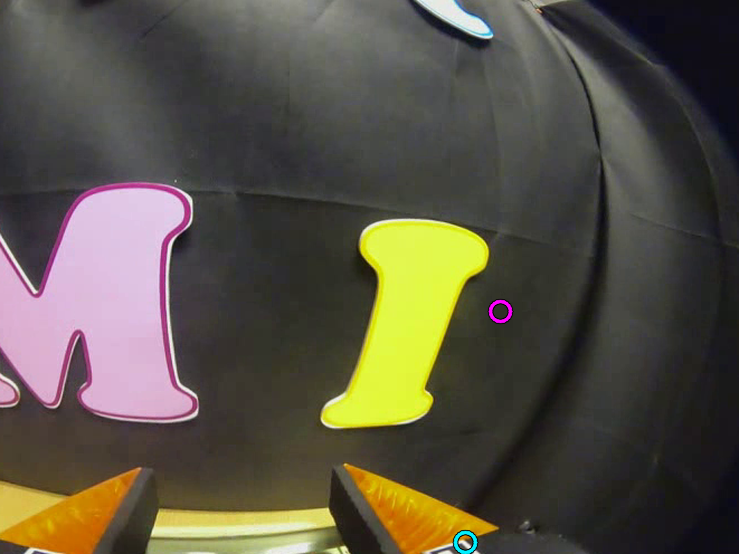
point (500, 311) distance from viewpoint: 17.8 inches
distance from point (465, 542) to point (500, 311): 16.1 inches
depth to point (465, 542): 2.8 inches
